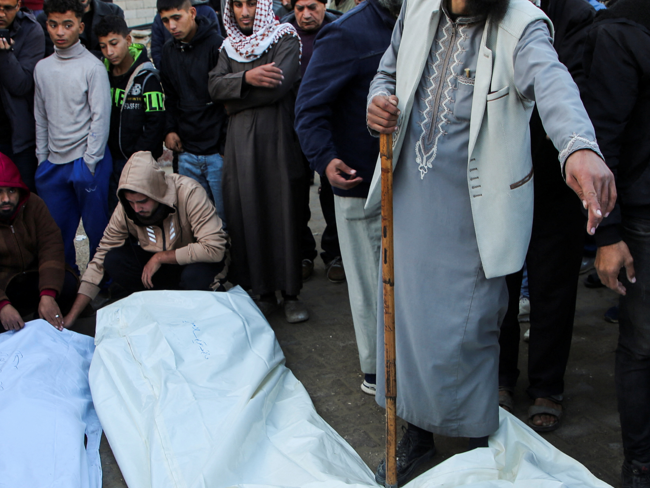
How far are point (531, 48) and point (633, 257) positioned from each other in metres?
0.82

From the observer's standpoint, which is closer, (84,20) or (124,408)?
(124,408)

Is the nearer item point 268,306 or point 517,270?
point 517,270

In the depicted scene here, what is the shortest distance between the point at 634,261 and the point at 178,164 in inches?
137

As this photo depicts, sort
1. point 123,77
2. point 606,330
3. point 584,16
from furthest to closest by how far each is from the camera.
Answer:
point 123,77, point 606,330, point 584,16

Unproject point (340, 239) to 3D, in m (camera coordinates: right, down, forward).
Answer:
(0.08, -0.02, 3.74)

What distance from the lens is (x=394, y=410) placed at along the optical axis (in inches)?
112

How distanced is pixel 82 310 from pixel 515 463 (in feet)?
9.79

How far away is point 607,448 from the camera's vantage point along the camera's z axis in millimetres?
3166

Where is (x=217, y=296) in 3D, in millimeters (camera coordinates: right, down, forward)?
(-586, 292, 4272)

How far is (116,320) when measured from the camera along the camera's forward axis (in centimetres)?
410

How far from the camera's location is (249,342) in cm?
398

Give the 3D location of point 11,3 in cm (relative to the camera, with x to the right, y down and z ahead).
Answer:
(-205, -158, 523)

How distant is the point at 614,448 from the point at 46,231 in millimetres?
3454

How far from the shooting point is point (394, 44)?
303 centimetres

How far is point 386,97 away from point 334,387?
1740mm

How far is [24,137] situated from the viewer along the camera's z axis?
5310mm

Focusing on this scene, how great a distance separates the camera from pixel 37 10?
1039 centimetres

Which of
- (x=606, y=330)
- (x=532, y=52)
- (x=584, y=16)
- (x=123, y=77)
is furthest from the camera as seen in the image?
(x=123, y=77)

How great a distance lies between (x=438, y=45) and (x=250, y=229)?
2251 millimetres

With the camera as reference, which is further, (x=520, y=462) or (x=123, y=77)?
(x=123, y=77)

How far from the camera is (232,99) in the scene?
15.6ft

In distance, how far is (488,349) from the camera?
2833 millimetres
